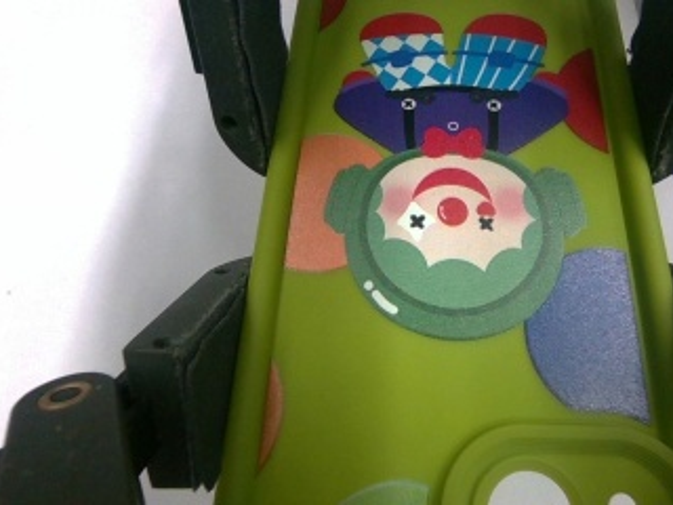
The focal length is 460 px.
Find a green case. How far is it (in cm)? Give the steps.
Location: (463, 373)
Endpoints: (255, 252), (663, 252)
Apparent span = 663 - 255 = 408 px
Actual span: about 6.8 cm
Distance = focal length * actual span / apparent span = 460 * 6.8 / 408 = 7.7 cm
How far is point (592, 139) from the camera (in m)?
0.085
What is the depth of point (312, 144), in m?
0.087
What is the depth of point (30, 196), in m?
0.178
